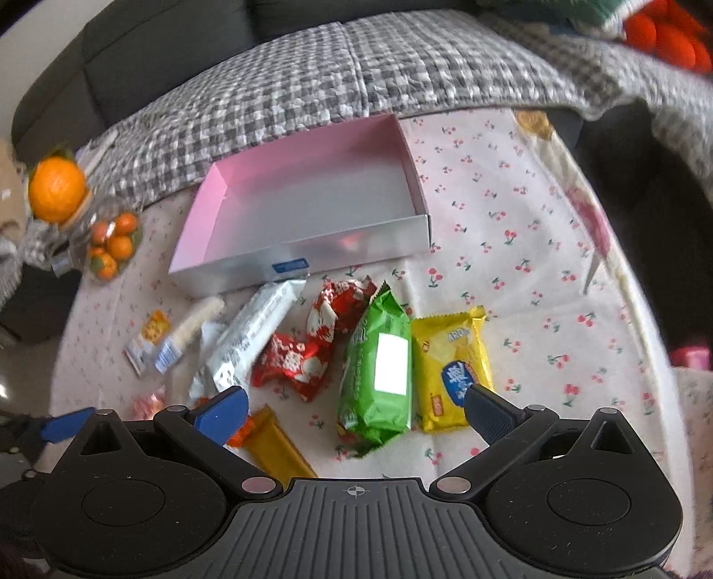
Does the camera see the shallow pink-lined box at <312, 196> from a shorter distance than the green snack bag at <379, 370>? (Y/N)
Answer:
N.
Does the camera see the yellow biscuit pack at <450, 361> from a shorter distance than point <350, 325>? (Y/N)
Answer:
Y.
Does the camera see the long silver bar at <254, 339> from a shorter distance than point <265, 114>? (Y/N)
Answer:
Y.
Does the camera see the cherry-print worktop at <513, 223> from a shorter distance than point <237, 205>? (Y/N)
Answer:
Y.
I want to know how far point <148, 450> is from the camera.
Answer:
3.0 in.
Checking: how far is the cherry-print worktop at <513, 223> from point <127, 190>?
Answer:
22.4 in.
